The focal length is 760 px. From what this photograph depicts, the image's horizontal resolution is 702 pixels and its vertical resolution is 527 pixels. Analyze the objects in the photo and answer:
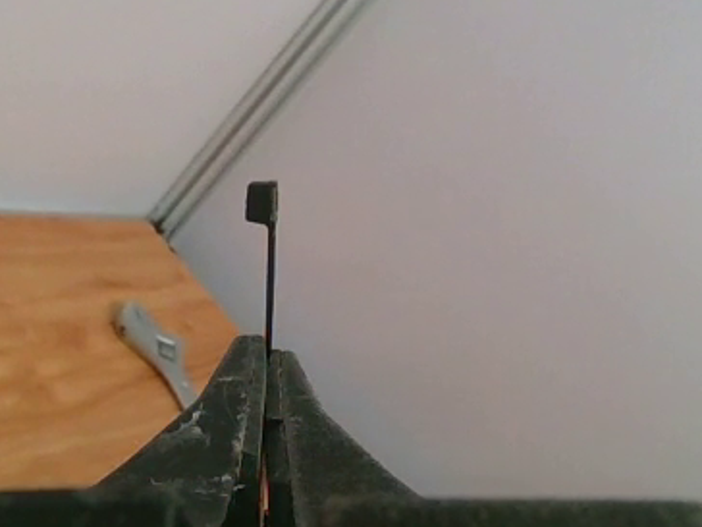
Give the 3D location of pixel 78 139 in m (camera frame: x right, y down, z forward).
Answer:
(-0.255, -0.116, 0.682)

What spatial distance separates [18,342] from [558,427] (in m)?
0.520

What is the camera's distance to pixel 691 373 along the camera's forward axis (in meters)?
0.732

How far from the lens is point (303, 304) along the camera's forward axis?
862mm

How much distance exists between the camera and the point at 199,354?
711 mm

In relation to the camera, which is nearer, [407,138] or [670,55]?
[670,55]

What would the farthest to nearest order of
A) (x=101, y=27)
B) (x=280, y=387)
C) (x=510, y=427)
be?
1. (x=510, y=427)
2. (x=101, y=27)
3. (x=280, y=387)

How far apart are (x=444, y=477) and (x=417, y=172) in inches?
12.76

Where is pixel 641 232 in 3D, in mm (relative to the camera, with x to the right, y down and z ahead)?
(273, -29, 746)

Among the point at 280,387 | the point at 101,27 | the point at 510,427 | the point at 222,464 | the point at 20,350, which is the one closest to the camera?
the point at 222,464

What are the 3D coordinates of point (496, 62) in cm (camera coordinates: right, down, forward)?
(14.6, -20.4, 78.9)

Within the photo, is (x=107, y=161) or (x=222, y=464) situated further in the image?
(x=107, y=161)

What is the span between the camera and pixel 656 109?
0.739 meters

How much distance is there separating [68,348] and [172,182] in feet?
1.157

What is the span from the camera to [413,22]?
0.817 meters

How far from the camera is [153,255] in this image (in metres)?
0.795

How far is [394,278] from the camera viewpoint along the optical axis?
82.7 centimetres

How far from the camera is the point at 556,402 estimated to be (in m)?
0.772

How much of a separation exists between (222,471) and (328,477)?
12 millimetres

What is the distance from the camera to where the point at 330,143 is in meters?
0.850

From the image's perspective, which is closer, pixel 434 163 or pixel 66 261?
pixel 66 261

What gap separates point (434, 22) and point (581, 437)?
0.448 m

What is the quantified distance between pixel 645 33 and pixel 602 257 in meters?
0.214
